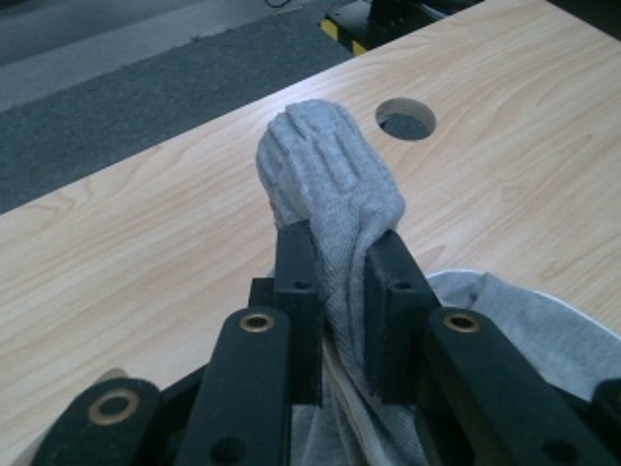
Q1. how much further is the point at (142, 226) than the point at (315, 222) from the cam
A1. approximately 16.1 centimetres

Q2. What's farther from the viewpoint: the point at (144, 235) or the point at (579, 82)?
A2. the point at (579, 82)

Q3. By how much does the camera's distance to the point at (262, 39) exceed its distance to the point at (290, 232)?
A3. approximately 124.2 centimetres

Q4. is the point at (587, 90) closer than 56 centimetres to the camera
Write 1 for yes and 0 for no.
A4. 1

